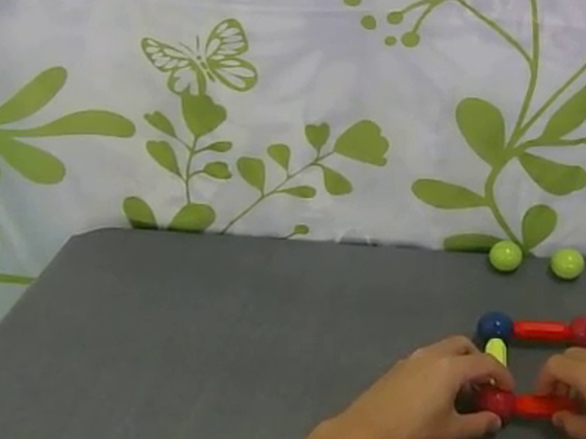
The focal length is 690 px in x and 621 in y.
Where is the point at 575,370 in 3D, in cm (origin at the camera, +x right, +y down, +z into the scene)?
(21.5, 13.1, 52.1)

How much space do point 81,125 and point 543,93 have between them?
47.3 centimetres

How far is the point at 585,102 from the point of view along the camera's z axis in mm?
595

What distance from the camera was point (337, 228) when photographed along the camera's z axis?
2.612 feet

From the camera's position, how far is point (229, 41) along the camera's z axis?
64.6 centimetres

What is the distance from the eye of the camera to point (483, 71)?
61.1 cm

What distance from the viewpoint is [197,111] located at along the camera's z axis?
2.365 feet

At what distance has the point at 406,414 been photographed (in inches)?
20.09

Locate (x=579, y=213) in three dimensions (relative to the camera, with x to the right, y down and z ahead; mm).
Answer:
(299, -4, 694)

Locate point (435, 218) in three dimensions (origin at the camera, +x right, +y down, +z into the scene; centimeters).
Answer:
(15.5, 0.0, 75.5)

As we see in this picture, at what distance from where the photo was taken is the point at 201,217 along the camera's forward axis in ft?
2.72

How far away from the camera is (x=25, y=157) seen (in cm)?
77.5

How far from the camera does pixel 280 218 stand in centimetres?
79.9
